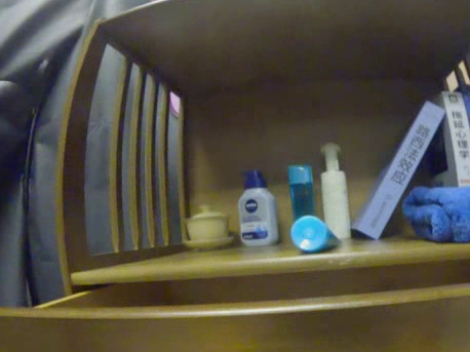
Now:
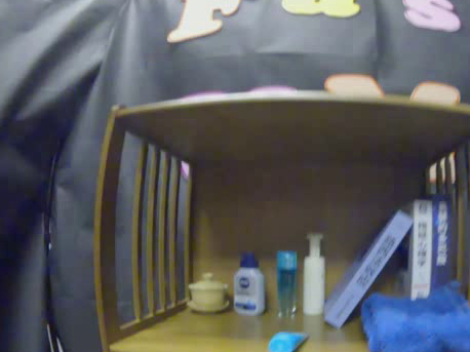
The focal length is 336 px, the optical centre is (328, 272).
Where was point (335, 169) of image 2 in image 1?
[347, 91]
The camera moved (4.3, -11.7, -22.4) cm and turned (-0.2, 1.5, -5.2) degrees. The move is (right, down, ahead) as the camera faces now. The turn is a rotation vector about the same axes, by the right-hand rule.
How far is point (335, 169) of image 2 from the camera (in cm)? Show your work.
In image 1: (347, 91)
Lens distortion: too large to triangulate
Estimated depth ≈ 80.4 cm
